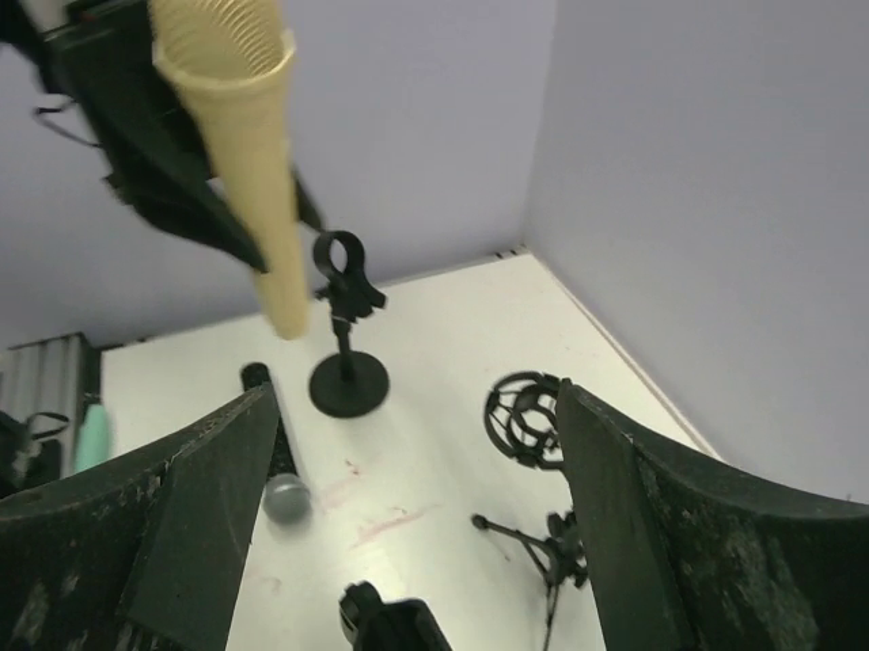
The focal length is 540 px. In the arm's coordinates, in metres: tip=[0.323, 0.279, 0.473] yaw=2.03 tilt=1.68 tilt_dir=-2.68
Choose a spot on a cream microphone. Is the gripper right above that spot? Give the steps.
Cream microphone: pixel (224, 53)
Going straight down, the gripper lands at: (408, 592)
Gap right in the image ≈ -0.071 m
Gap up in the image ≈ 0.107 m
Image right, in the arm's axes = (cos(yaw), sin(yaw)) = (cos(2.03), sin(2.03)) = (-0.443, 0.896)
Image up, in the arm's axes = (-sin(yaw), cos(yaw)) = (-0.896, -0.443)
Move = gap right · image right + gap up · image up = -0.071 · (-0.443, 0.896) + 0.107 · (-0.896, -0.443) = (-0.064, -0.111) m
New position = tip + move = (0.323, 0.279) + (-0.064, -0.111) = (0.259, 0.168) m
Distance to move = √((-0.064)² + (-0.111)²) = 0.128 m
Lined up (within 0.02 m)? 0.128 ≥ 0.02, so no
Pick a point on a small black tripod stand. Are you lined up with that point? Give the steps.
Small black tripod stand: pixel (562, 549)
Going straight down, the gripper lands at: (408, 592)
Gap right in the image ≈ 0.140 m
Gap up in the image ≈ 0.117 m
Image right, in the arm's axes = (cos(yaw), sin(yaw)) = (cos(2.03), sin(2.03)) = (-0.443, 0.896)
Image up, in the arm's axes = (-sin(yaw), cos(yaw)) = (-0.896, -0.443)
Move = gap right · image right + gap up · image up = 0.140 · (-0.443, 0.896) + 0.117 · (-0.896, -0.443) = (-0.167, 0.074) m
New position = tip + move = (0.323, 0.279) + (-0.167, 0.074) = (0.156, 0.353) m
Distance to move = √((-0.167)² + 0.074²) = 0.183 m
Lined up (within 0.02 m)? 0.183 ≥ 0.02, so no
